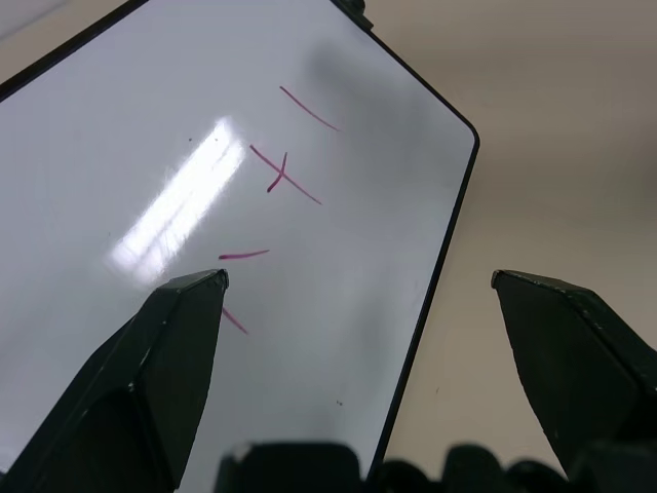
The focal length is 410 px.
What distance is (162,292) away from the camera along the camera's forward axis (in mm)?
76

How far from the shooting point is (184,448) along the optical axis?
7.3 centimetres

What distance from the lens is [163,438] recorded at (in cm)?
6.4

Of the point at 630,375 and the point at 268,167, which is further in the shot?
the point at 268,167

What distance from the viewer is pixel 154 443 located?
6.3 centimetres

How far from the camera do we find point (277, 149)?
0.216 metres

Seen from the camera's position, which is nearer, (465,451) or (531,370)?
(465,451)

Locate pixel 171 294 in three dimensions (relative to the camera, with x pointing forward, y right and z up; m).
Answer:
(0.075, -0.029, -0.009)

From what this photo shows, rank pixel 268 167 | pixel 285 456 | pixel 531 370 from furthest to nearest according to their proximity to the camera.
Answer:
pixel 268 167, pixel 531 370, pixel 285 456

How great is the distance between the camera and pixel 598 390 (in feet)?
0.216

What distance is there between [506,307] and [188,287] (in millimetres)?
73

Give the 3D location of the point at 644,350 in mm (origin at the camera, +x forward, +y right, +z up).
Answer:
(64, 50, -16)

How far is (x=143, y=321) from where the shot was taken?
0.223ft

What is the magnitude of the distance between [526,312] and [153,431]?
0.076m

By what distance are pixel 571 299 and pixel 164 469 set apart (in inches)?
3.04

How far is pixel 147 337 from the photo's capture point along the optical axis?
2.55 inches
